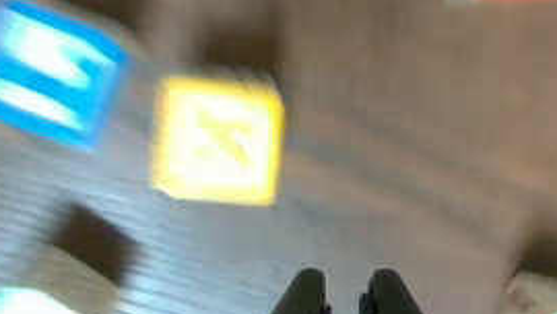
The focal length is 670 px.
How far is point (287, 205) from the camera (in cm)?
21.7
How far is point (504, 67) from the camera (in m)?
0.223
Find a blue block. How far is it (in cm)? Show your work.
Location: (48, 67)
Opposite edges: (23, 128), (65, 16)
Size in the image = sqrt((65 - 23)**2 + (128 - 16)**2) = 120 px
True size ~ 3.1 cm
Depth = focal length * true size / size in the image = 670 * 3.1 / 120 = 17.3 cm
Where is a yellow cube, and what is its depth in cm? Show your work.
Location: (217, 114)
Opposite edges: (212, 201), (223, 80)
Size in the image = sqrt((223 - 212)**2 + (201 - 80)**2) = 121 px
True size ~ 3.3 cm
Depth = focal length * true size / size in the image = 670 * 3.3 / 121 = 18.3 cm
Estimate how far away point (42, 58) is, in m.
0.173
